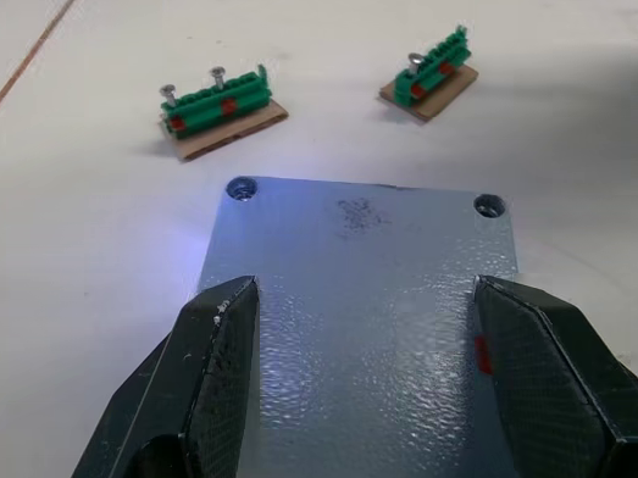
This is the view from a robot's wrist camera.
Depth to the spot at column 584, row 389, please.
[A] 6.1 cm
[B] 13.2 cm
A
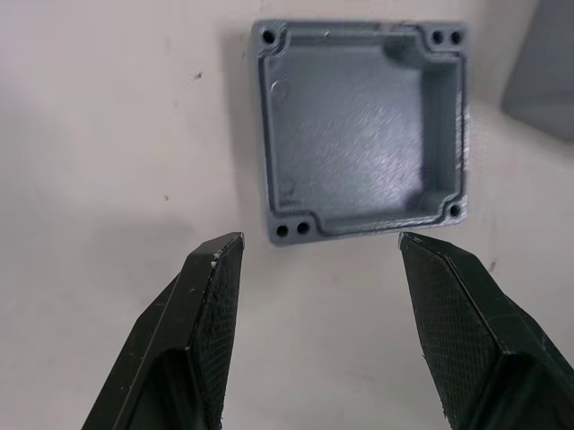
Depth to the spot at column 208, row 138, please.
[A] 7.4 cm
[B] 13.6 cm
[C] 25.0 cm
B
